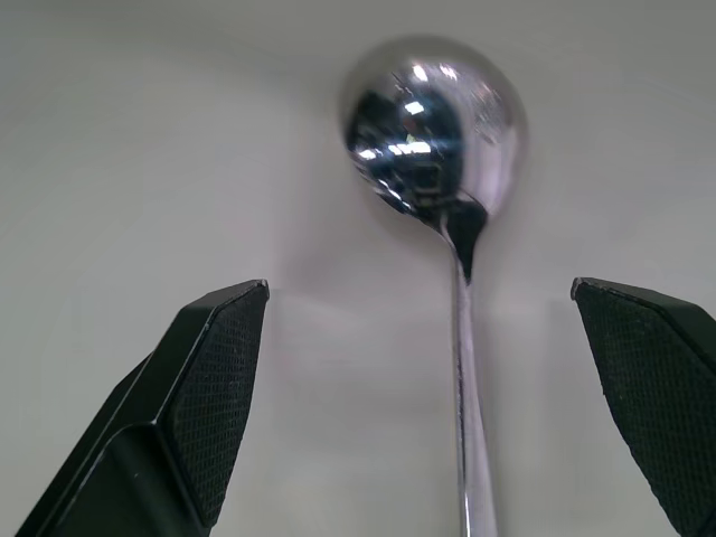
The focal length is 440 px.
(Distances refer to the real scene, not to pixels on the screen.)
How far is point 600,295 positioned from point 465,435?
44mm

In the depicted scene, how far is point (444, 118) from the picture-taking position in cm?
10.1

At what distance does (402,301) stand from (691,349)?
0.06 metres

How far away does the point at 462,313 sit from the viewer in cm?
11.2

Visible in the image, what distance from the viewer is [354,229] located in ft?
0.37

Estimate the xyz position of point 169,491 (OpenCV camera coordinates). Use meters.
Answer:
(-0.026, 0.032, 0.062)

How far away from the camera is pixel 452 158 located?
0.334ft

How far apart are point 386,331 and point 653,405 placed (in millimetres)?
58

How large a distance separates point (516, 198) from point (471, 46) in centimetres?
4.0

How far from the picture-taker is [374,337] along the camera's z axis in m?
0.11

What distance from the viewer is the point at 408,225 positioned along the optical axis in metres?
0.11

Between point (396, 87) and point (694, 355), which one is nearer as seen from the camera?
point (694, 355)

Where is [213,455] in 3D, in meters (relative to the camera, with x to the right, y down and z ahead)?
(-0.022, 0.030, 0.070)

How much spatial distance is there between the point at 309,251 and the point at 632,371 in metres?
0.07

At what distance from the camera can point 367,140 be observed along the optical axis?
0.341 ft

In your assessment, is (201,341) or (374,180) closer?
(201,341)

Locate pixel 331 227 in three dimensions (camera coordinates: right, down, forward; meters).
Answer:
(-0.005, -0.010, 0.111)

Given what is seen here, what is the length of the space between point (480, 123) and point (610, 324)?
52 millimetres

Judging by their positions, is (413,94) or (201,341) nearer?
(201,341)

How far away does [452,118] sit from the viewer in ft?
0.33

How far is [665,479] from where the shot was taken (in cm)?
7.1
